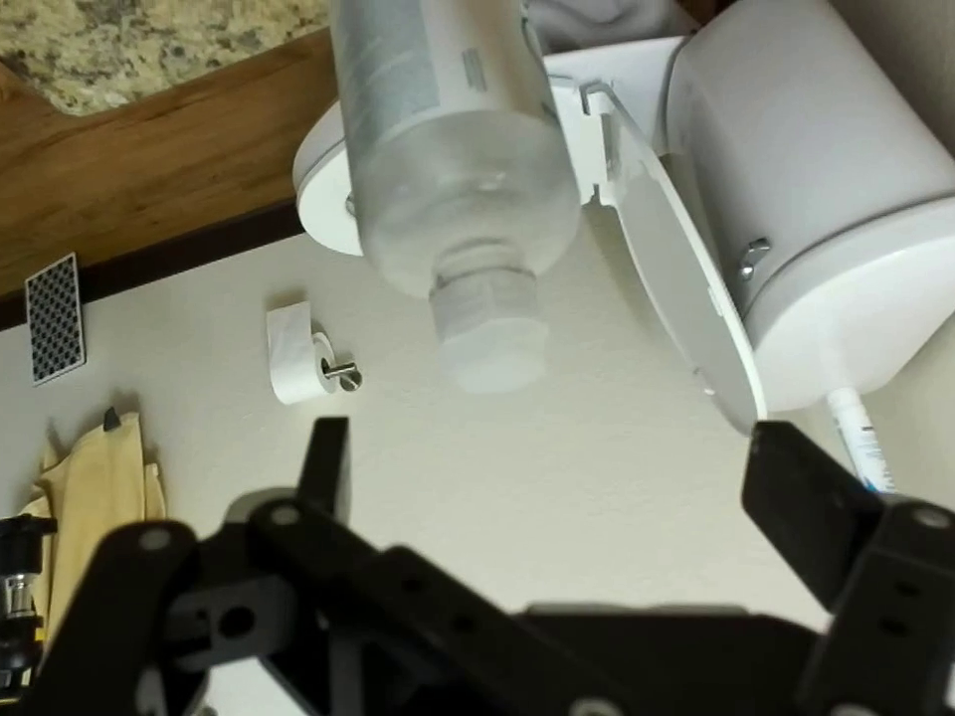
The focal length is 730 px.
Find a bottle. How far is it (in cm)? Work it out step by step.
Location: (463, 180)
Edge pixels: (353, 204), (574, 176)
Apparent size = √((574 − 353)² + (204 − 176)²) = 223 px
True size ≈ 5.8 cm
Distance from the camera = focal length × true size ÷ apparent size = 730 × 5.8 ÷ 223 = 19.0 cm
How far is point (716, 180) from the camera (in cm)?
83.2
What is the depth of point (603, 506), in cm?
127.7
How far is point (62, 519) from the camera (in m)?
1.489
